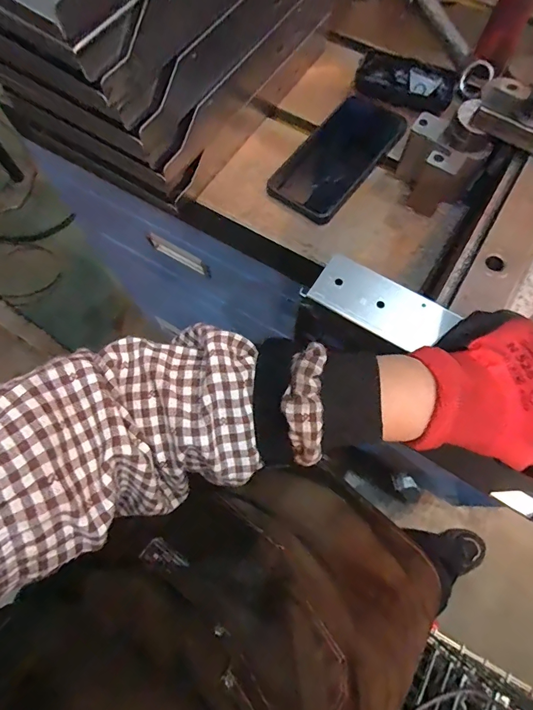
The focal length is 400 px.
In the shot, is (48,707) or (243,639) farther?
(243,639)

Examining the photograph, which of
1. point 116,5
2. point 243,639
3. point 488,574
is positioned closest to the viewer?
point 116,5

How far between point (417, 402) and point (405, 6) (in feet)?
1.897

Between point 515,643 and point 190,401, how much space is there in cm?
103.8

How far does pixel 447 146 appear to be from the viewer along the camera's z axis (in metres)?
0.378

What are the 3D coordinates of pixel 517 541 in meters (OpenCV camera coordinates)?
(0.637, 0.475, 1.028)

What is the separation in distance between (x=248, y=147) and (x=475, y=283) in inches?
11.72

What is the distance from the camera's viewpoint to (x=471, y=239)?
331 millimetres

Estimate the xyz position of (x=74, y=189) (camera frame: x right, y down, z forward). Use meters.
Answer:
(-0.629, -0.542, 1.324)

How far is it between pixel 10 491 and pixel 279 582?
0.328 metres

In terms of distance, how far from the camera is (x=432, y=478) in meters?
0.882

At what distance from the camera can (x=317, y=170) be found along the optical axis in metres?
0.430

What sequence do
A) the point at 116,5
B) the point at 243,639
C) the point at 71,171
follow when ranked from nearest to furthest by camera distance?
1. the point at 116,5
2. the point at 243,639
3. the point at 71,171

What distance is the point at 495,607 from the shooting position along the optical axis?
2.981ft

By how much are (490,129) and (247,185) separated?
236 mm

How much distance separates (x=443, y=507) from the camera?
103.2cm

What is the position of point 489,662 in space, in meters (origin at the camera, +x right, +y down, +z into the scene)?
(0.477, 0.658, 0.865)

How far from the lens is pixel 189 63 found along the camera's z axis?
12.61 inches

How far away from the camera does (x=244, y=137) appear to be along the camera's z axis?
455mm

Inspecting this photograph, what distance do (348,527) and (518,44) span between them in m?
0.613

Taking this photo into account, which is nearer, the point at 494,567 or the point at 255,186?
the point at 255,186

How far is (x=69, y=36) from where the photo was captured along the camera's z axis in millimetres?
243
